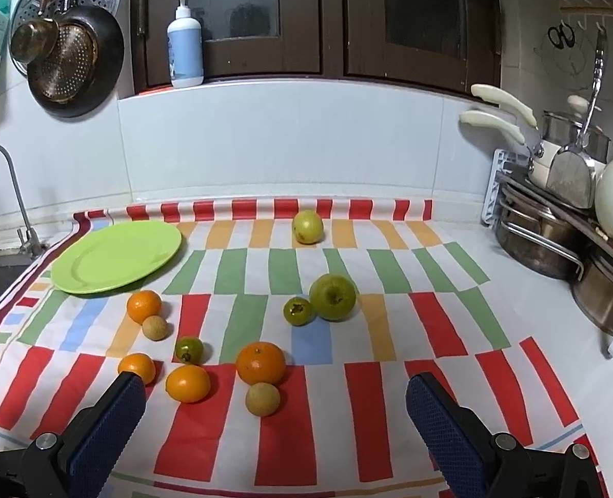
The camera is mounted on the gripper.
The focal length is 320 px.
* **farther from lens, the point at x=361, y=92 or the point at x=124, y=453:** point at x=361, y=92
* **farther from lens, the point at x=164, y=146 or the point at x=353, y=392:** point at x=164, y=146
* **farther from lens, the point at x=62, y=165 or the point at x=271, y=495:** point at x=62, y=165
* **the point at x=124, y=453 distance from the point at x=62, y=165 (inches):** 23.2
